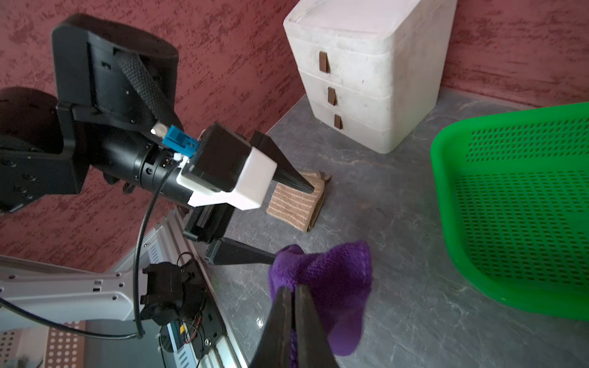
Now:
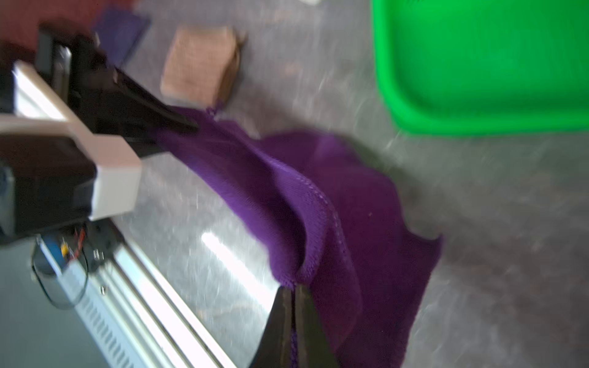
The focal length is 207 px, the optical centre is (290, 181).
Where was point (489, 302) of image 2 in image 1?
out of view
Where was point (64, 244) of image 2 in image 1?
[183, 324]
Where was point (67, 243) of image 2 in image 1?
[185, 324]
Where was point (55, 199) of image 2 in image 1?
moved
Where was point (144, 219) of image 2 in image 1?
[243, 315]
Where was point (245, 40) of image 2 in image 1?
[329, 179]
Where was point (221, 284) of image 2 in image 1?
out of view
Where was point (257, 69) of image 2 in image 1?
[339, 201]
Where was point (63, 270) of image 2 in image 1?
[179, 348]
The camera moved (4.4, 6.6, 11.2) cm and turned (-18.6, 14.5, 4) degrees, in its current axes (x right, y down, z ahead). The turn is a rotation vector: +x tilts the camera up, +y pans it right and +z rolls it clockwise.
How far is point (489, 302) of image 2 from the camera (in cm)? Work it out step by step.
Same point in image 1: out of view, so can't triangulate
Estimated depth: about 23.6 cm
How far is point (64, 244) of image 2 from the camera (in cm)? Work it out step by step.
Same point in image 1: (183, 324)
Lens distortion: small, but non-square pixels can throw off triangulation
Estimated depth: about 33.4 cm
